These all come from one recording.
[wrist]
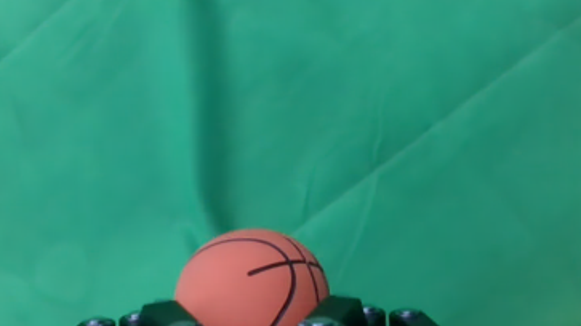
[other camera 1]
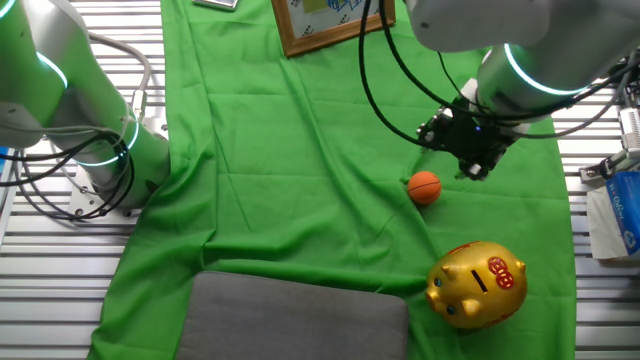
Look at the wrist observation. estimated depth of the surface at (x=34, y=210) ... 406 mm
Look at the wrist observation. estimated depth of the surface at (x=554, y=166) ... 383 mm
